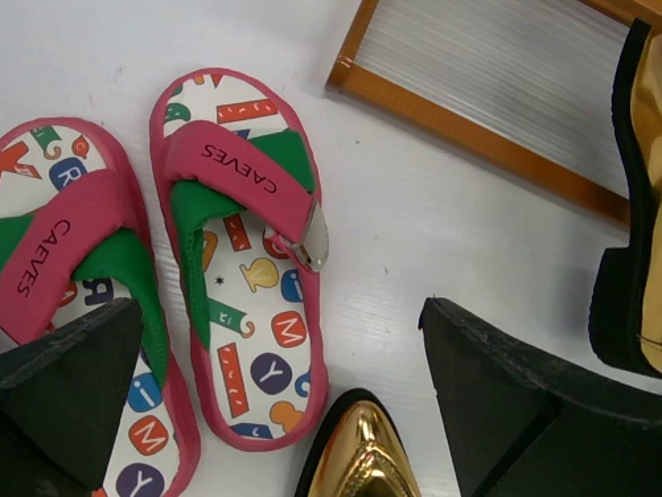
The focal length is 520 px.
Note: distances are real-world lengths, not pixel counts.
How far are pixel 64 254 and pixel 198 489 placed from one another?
183mm

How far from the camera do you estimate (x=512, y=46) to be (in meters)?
0.43

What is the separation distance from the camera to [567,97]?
1.434 feet

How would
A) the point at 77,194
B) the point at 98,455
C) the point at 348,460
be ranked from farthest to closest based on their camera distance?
the point at 348,460 > the point at 77,194 > the point at 98,455

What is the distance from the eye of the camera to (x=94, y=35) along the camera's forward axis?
362 millimetres

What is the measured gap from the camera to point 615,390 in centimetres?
8.2

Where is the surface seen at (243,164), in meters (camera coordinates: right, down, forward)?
(-0.049, -0.047, 0.287)

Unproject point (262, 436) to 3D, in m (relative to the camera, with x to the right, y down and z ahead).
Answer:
(-0.042, 0.115, 0.314)

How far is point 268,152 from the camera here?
321mm

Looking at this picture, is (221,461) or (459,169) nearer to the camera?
(221,461)

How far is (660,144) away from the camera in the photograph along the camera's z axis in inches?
12.37

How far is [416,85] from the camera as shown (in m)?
0.41

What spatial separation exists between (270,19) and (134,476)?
332 millimetres

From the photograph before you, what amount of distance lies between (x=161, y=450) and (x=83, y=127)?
20.8 cm

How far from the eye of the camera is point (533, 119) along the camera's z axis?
427mm

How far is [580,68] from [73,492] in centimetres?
47.5

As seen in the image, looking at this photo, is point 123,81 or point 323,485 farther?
point 123,81

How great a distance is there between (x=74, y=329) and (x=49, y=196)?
0.24m

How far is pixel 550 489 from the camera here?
0.08 meters

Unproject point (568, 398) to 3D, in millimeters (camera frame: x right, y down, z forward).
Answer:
(34, 22, 76)

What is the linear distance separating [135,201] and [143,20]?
0.474 ft

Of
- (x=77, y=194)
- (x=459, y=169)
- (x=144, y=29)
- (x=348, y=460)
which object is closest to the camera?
(x=77, y=194)

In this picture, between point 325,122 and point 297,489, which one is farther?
point 325,122
